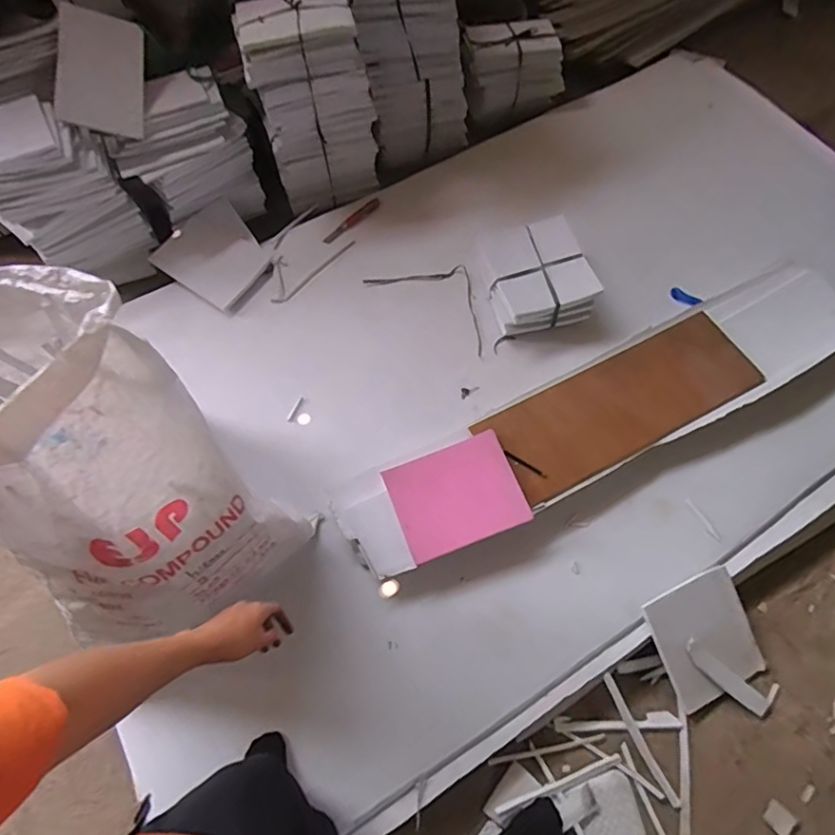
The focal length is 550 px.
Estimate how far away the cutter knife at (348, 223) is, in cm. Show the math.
Edges: (324, 242), (379, 200)
Real span parallel to the image plane ≈ 20.2 cm
Span in pixels = √((379 − 324)² + (242 − 200)²) = 69 px
Depth = focal length × real span / span in pixels = 550 × 20.2 / 69 = 161.0 cm
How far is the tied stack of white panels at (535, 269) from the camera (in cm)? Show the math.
Edges: (489, 300), (593, 270)
Real span parallel to the image plane ≈ 28.5 cm
Span in pixels = √((593 − 489)² + (300 − 270)²) = 108 px
Depth = focal length × real span / span in pixels = 550 × 28.5 / 108 = 145.1 cm
